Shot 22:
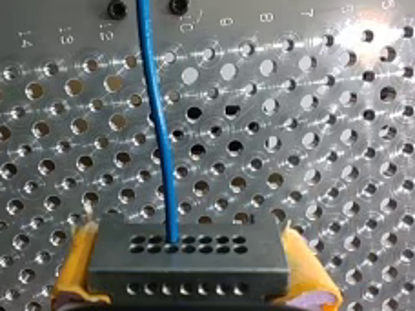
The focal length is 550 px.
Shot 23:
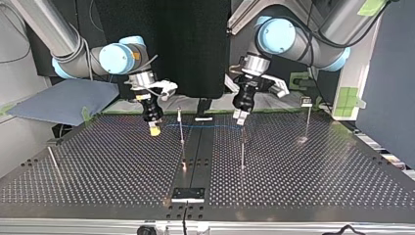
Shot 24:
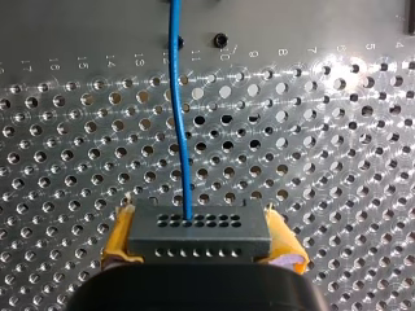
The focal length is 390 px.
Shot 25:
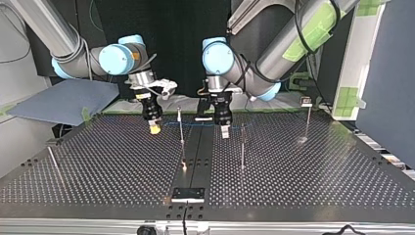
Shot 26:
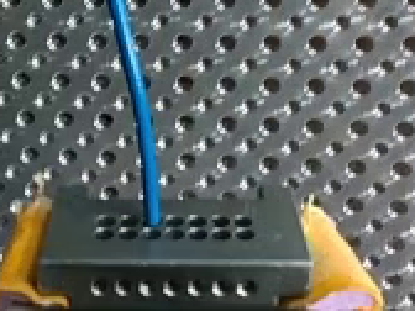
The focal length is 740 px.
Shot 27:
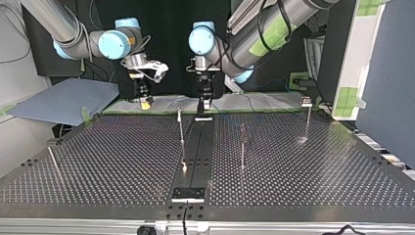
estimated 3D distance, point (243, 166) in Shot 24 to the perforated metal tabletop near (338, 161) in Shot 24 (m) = 0.070
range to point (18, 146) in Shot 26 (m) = 0.369
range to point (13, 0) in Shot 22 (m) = 0.266
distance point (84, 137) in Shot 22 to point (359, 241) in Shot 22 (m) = 0.160
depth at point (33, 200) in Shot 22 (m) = 0.288
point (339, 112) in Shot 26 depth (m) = 0.344
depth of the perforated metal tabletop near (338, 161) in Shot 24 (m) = 0.295
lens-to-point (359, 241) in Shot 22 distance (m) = 0.307
